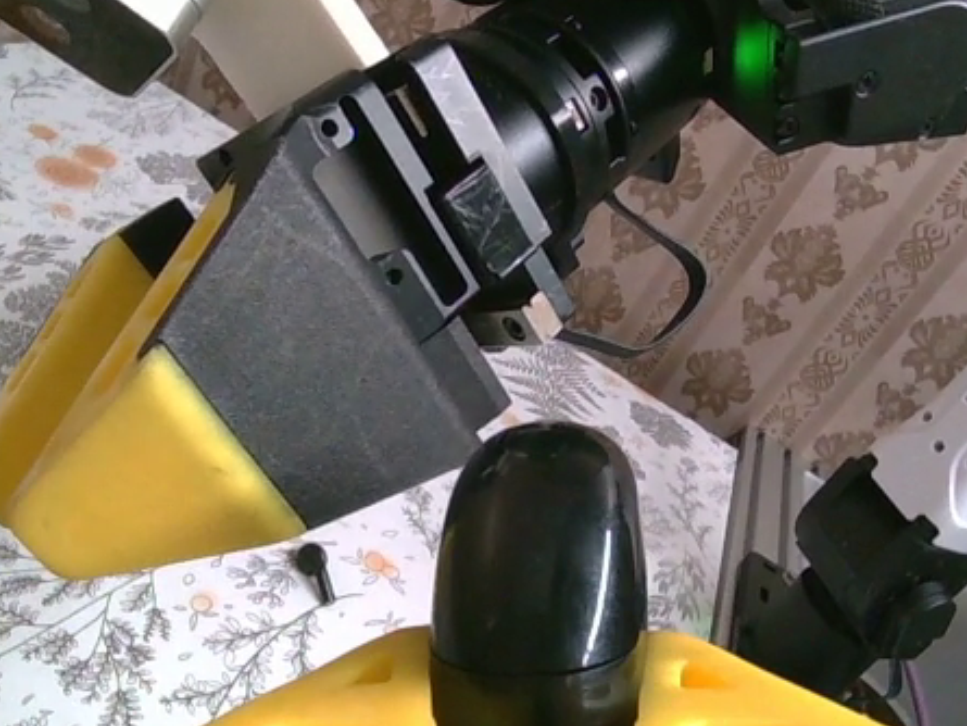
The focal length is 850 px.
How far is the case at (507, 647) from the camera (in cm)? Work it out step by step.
Physical span ≈ 1.9 cm
Edges: (432, 644), (638, 654)
Span in pixels = √((638 - 432)² + (654 - 644)²) = 206 px
Distance from the camera = focal length · physical span / span in pixels = 850 · 1.9 / 206 = 7.8 cm
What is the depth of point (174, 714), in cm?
32.5
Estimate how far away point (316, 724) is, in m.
0.070
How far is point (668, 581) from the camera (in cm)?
54.6
